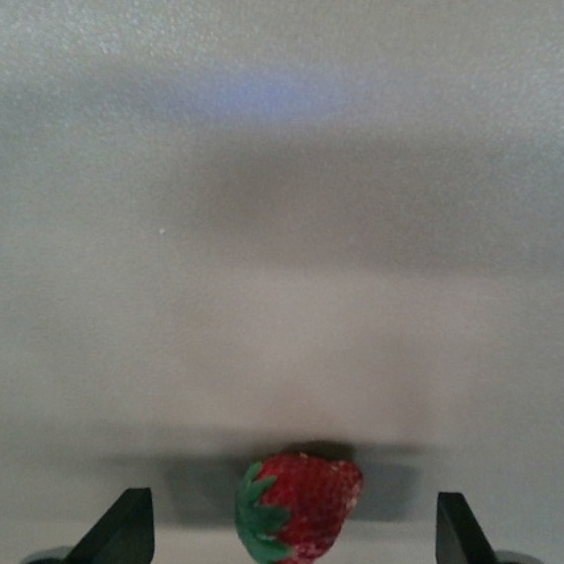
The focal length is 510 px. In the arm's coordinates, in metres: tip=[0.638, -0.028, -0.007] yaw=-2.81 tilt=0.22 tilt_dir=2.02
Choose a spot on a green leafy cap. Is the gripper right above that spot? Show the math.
Green leafy cap: pixel (256, 519)
Going straight down, the gripper lands at: (299, 505)
Gap right in the picture ~ -0.009 m
Gap up in the picture ~ 0.019 m (as if seen from straight overhead; perspective puts the point's pixel below the landing spot)
Picture right, in the arm's axes = (cos(yaw), sin(yaw)) = (cos(-2.81), sin(-2.81)) = (-0.946, -0.326)
Picture up, in the arm's axes = (-sin(yaw), cos(yaw)) = (0.326, -0.946)
Move = gap right * picture right + gap up * picture up = -0.009 * (-0.946, -0.326) + 0.019 * (0.326, -0.946) = (0.015, -0.015) m
New position = tip + move = (0.638, -0.028) + (0.015, -0.015) = (0.653, -0.043) m
Length of the move = sqrt(0.015**2 + (-0.015)**2) = 0.021 m
Lined up (within 0.02 m)? 0.021 >= 0.02, so no
